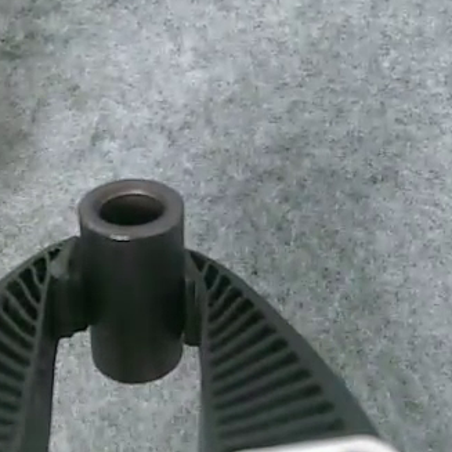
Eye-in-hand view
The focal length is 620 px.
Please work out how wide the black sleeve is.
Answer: ~0.7 in
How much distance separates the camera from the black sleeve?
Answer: ~4.4 in
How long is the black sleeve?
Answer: ~1.6 in
